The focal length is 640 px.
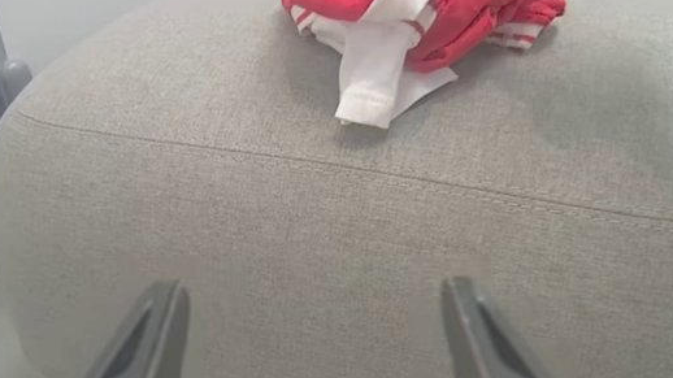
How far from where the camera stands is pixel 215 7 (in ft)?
1.56

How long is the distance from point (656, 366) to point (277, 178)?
21.1cm

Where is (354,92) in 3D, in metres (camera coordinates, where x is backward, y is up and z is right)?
(-0.326, 0.048, 0.008)

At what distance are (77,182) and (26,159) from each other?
46 mm

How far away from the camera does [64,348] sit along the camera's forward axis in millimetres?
442

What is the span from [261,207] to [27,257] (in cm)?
17.8

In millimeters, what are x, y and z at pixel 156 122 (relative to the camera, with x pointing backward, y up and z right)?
(-373, 38, -105)

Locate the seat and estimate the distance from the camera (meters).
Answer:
(404,274), 0.330 meters

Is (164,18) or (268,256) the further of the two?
(164,18)

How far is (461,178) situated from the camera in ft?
1.06

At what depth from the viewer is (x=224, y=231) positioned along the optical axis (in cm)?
35.3

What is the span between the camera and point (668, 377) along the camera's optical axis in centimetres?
31.0

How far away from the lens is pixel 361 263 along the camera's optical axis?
334mm

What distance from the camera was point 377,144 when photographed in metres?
0.34

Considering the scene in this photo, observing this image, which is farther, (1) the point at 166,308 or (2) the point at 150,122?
(2) the point at 150,122

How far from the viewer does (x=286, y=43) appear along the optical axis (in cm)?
40.6

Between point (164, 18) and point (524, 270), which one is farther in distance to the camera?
point (164, 18)

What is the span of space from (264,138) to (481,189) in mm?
119
